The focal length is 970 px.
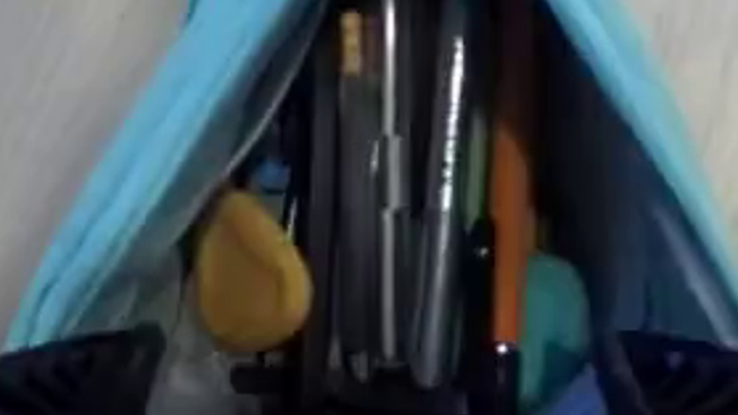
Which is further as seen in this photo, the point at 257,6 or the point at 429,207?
the point at 429,207

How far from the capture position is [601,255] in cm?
23.5

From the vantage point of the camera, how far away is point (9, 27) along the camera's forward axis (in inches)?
10.51

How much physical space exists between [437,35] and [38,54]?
110mm

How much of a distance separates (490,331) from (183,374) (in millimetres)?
80

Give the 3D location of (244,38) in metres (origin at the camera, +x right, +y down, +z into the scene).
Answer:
(-0.027, -0.036, 0.209)

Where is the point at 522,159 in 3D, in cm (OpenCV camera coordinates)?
(3.8, -1.2, 24.1)

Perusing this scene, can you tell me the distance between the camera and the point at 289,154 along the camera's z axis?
245 millimetres

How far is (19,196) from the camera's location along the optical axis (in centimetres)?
26.2

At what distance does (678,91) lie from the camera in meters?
0.285

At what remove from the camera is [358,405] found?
0.756ft

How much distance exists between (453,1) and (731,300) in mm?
97

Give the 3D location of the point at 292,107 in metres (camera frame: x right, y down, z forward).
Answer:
(-0.019, -0.025, 0.246)

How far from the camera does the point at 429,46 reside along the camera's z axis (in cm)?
24.1

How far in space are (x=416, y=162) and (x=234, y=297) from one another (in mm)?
56

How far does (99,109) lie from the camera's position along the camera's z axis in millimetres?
267

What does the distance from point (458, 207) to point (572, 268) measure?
0.033 m

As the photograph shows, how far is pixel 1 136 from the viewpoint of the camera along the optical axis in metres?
0.263

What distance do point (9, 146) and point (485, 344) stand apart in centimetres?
13.8
